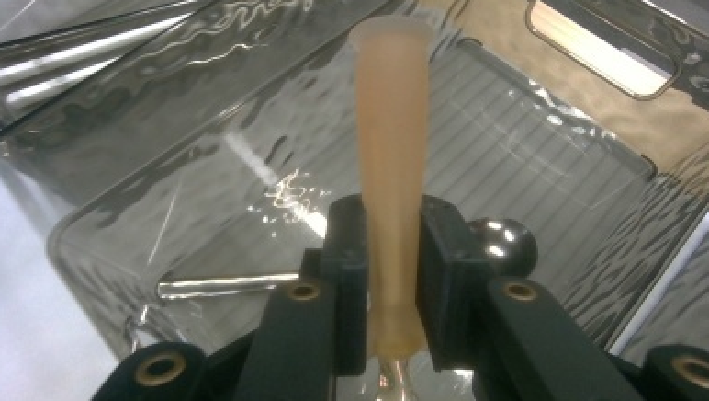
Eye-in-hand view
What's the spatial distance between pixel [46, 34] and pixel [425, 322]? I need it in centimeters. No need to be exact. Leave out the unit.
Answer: 31
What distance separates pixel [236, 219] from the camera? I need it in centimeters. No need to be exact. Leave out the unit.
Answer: 22
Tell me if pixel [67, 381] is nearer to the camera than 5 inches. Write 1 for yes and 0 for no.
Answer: 0
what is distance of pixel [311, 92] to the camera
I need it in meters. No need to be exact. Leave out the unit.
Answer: 0.19
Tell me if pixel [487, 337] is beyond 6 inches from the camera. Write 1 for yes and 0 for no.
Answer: 0
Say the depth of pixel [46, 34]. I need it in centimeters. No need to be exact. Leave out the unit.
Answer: 26
